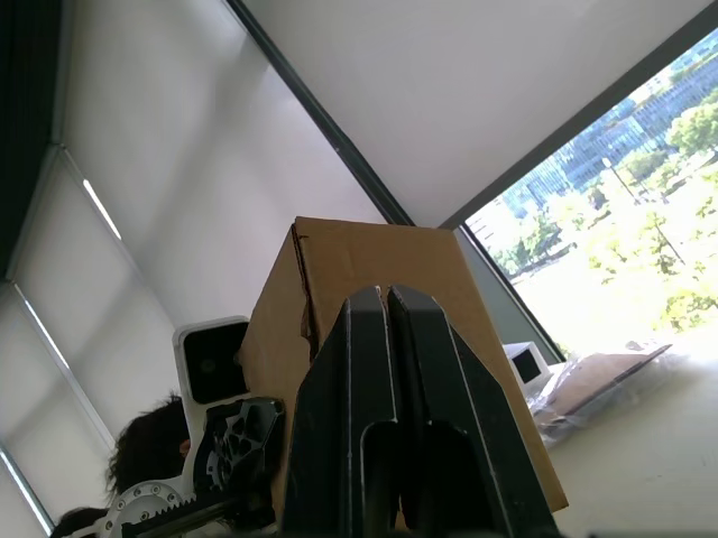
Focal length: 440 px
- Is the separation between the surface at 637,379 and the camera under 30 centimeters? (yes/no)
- No
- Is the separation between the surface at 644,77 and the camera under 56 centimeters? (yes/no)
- No
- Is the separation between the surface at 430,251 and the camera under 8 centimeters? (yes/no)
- No
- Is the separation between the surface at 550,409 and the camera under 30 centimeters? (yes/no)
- No
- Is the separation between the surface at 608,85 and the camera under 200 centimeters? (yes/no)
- Yes
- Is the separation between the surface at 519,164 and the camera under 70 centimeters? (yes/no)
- No
